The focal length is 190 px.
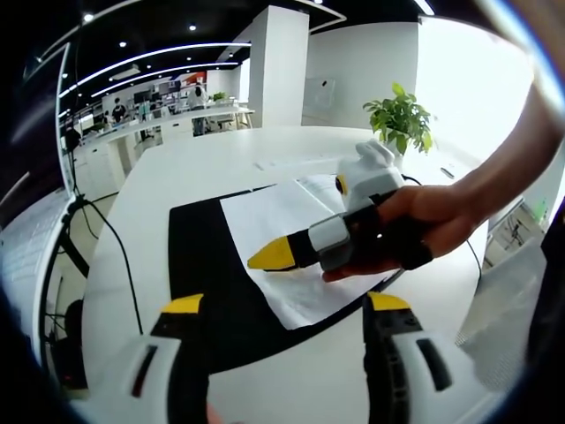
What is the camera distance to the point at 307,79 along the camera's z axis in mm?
2989

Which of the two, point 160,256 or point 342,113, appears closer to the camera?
point 160,256

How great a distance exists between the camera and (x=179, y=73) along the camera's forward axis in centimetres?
440.4

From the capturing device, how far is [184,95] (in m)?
3.46

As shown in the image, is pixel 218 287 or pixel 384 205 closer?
pixel 384 205

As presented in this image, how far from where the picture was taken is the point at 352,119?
2.64 meters

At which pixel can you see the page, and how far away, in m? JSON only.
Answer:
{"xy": [274, 213], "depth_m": 0.343}

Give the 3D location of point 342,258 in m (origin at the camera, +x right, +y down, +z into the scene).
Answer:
(0.058, 0.046, 0.174)

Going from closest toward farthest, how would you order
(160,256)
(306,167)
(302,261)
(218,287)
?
(302,261) → (218,287) → (160,256) → (306,167)

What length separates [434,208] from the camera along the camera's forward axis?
0.13 metres

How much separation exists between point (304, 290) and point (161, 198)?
1.245 ft

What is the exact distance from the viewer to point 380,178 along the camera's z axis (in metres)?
0.17

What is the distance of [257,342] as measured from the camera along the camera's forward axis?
6.35 inches

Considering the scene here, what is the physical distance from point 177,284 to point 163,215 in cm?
17.9

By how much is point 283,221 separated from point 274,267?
5.54 inches

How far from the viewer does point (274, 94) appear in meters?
2.43

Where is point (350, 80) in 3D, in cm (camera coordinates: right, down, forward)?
(108.4, -214.9, 234.8)

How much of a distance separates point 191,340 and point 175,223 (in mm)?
303
